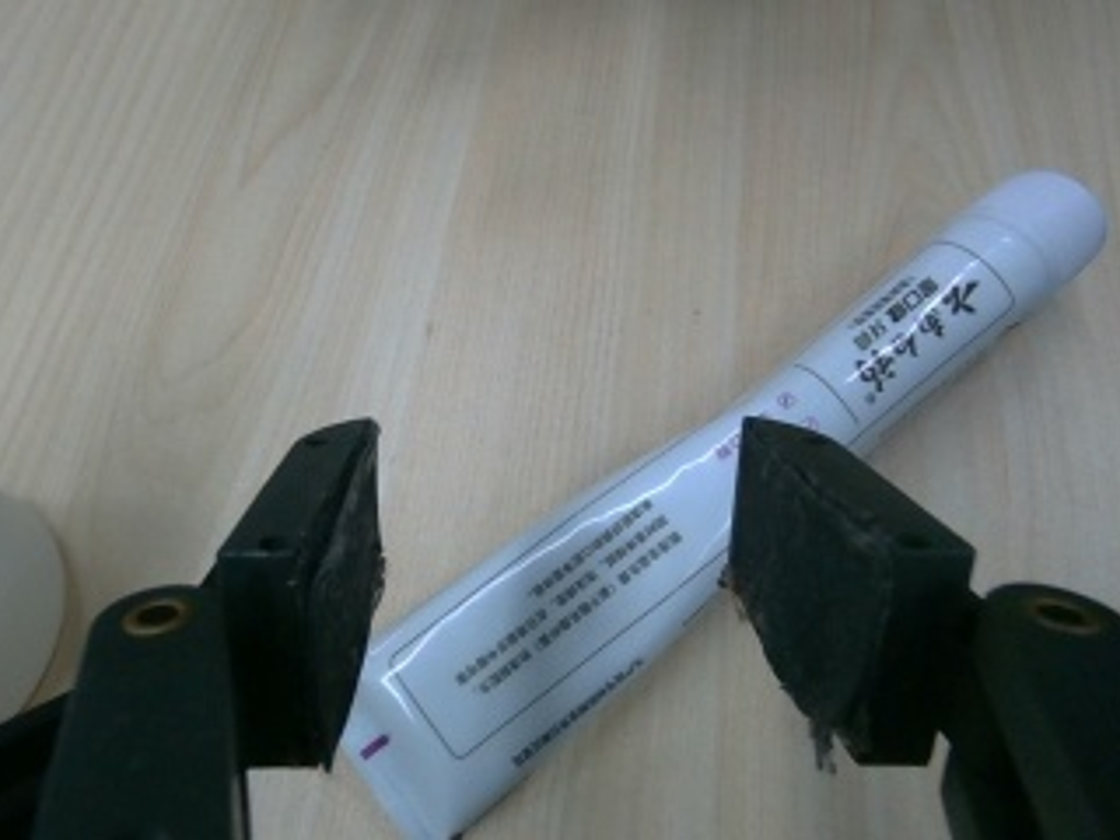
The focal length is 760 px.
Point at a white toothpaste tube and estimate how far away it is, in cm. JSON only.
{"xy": [509, 656], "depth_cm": 15.1}
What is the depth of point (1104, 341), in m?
0.180
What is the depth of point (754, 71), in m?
0.229
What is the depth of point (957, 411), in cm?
17.7
